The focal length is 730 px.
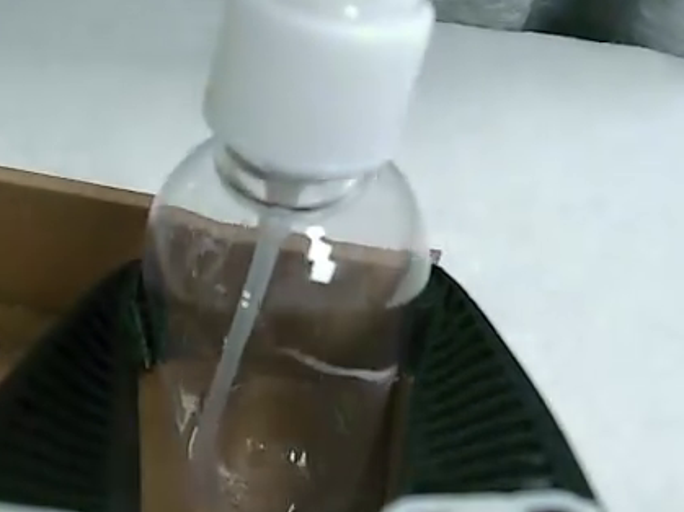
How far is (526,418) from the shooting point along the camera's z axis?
0.322 feet

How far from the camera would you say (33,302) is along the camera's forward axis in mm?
200

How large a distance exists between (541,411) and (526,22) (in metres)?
0.246

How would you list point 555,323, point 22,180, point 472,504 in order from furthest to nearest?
point 555,323 > point 22,180 > point 472,504

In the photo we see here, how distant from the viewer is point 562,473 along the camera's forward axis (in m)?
0.089

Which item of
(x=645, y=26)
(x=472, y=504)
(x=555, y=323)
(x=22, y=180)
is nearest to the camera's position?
(x=472, y=504)

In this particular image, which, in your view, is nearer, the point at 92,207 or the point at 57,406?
the point at 57,406

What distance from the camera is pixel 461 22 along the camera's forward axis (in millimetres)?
302

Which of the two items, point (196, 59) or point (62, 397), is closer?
point (62, 397)

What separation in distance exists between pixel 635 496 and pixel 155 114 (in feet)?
0.607

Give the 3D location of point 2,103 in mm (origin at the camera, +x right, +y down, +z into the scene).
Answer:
(-118, -53, 247)

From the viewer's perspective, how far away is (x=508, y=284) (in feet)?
0.743

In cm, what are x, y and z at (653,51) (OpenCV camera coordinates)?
(12.8, -8.5, 31.0)

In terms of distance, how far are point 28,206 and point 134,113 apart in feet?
0.293

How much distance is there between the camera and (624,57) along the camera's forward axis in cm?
30.5

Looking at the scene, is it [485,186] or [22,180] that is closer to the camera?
[22,180]

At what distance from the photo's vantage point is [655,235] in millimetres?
247

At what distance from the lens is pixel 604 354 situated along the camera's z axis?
8.52 inches

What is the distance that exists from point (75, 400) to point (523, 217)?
176 mm

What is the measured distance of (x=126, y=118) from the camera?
0.818ft

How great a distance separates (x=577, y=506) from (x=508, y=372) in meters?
0.026

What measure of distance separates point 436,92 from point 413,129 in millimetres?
24

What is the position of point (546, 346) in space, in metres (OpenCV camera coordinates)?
(0.057, 0.025, 0.215)
